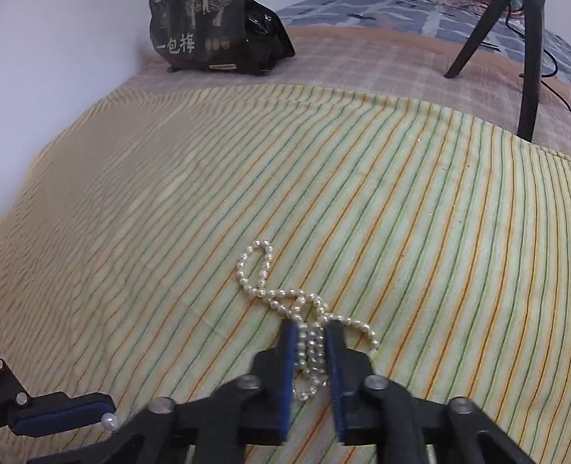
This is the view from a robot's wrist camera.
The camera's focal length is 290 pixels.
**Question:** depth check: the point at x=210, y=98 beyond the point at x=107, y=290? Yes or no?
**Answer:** yes

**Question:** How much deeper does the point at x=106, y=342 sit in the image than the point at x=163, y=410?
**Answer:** 3.0 inches

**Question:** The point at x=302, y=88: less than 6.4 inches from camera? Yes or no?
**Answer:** no

